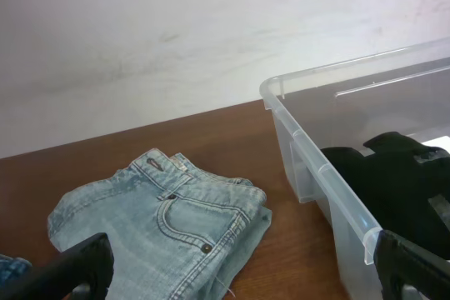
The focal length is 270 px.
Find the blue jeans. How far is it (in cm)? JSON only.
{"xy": [182, 217], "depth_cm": 30.2}
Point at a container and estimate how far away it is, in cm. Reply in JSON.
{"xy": [427, 91], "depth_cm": 37.8}
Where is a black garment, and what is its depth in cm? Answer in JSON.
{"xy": [397, 177], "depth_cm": 25.4}
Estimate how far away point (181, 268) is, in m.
0.228
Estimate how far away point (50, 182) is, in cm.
48.8
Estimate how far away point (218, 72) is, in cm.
59.3
